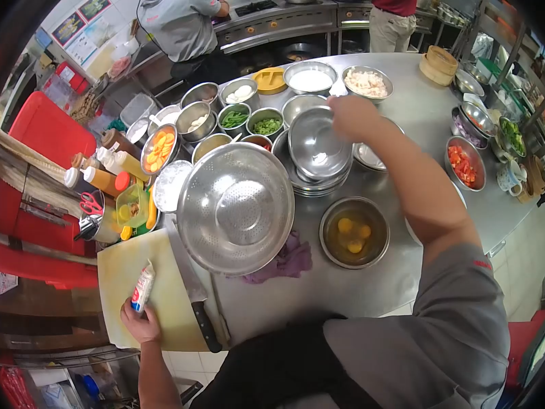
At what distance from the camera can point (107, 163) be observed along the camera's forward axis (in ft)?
1.62

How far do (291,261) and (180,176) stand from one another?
37.7 centimetres

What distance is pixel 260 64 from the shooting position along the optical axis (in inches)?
62.48

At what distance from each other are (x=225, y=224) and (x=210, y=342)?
286 mm

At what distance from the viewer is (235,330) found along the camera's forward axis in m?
0.45

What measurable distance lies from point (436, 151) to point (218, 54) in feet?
3.59

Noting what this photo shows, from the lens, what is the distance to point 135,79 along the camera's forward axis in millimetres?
1153

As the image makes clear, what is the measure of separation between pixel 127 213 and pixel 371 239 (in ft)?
2.29

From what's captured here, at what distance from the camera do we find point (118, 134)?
1.596ft

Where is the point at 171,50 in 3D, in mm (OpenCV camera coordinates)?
(-495, -779, 745)

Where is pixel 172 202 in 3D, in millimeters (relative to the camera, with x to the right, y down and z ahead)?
(-281, -6, 541)

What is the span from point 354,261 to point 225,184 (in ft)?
1.12

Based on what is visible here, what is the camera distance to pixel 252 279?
429 millimetres

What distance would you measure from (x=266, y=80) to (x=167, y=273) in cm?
70.4

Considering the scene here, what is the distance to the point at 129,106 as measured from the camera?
1336mm

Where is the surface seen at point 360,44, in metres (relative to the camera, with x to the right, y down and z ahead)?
(0.915, -1.645, 1.535)

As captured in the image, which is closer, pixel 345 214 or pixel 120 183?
pixel 345 214

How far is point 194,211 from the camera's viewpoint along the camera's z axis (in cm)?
46.0

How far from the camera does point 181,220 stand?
0.43 m
